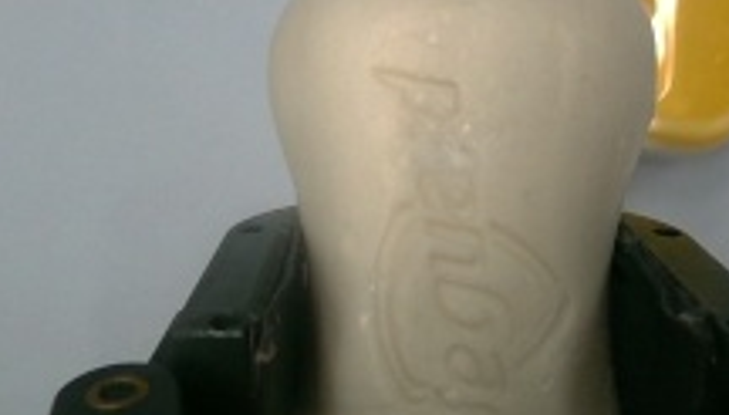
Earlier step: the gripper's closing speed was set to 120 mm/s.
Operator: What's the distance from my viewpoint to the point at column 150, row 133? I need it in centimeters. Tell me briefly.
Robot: Maybe 23.4 cm.
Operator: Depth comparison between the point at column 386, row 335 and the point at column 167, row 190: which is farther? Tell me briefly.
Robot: The point at column 167, row 190, by depth.
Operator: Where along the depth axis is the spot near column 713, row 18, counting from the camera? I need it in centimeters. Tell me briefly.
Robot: 22.0 cm from the camera.
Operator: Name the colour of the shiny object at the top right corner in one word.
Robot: Yellow
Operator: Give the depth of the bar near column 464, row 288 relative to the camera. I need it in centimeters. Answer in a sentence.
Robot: The camera is 7.1 cm from the bar near column 464, row 288.
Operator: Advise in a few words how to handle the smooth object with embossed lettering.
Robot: Grip its sides gently but securely.
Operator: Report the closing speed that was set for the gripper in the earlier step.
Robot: 120 mm/s
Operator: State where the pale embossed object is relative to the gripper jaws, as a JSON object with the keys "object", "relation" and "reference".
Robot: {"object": "pale embossed object", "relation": "between", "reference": "gripper jaws"}
